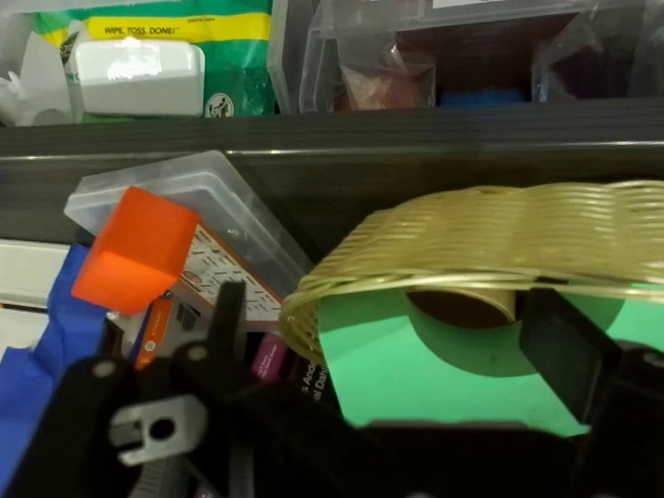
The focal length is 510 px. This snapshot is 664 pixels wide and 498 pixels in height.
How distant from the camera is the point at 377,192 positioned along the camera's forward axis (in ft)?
0.823

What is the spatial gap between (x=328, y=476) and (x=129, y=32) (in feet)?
1.484

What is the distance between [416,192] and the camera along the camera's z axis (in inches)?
9.66

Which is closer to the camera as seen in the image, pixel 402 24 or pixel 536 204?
pixel 536 204

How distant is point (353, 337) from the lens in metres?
0.204

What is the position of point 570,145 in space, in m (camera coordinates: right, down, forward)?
(0.094, -0.041, 0.208)

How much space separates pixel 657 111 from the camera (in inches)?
8.16

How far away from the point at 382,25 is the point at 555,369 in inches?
12.64

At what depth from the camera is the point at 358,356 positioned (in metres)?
0.207

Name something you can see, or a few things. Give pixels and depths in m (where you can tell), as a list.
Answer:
- round cardboard tube [503, 304]: 0.232 m
- orange-red block [137, 250]: 0.218 m
- green paper sheet [417, 377]: 0.210 m
- yellow wicker basket [513, 228]: 0.197 m
- clear plastic case [237, 207]

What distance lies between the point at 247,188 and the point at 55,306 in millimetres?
171

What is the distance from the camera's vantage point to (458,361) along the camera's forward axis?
0.214m

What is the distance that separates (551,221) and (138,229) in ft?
0.559

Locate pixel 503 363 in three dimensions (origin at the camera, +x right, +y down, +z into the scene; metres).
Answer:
(0.071, 0.048, 0.218)

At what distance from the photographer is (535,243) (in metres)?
0.185

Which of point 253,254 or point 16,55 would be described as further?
point 16,55

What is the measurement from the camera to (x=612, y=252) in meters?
0.175

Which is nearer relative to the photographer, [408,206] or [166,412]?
[166,412]
